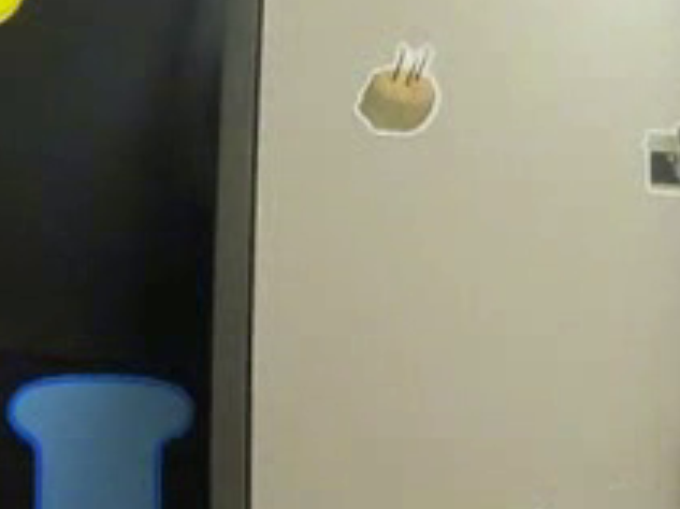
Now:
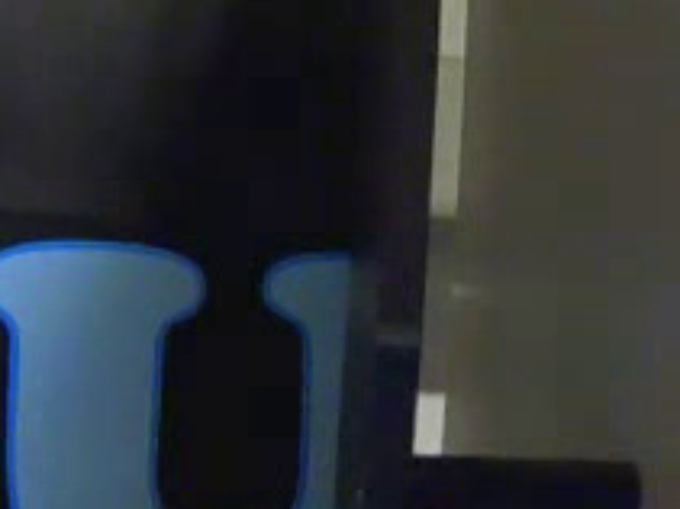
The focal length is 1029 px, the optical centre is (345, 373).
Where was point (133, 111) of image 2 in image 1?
[128, 262]
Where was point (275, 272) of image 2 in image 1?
hidden
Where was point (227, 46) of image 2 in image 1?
[201, 201]
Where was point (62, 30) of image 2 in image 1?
[65, 194]
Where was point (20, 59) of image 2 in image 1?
[32, 220]
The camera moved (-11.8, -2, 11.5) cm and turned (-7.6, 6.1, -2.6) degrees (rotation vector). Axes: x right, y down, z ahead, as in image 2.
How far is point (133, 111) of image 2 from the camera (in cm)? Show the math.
In image 1: (128, 262)
Lens distortion: too large to triangulate
Estimated depth ≈ 69.4 cm
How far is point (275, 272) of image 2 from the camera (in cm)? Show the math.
In image 1: hidden, so can't triangulate
Estimated depth ≈ 71.9 cm
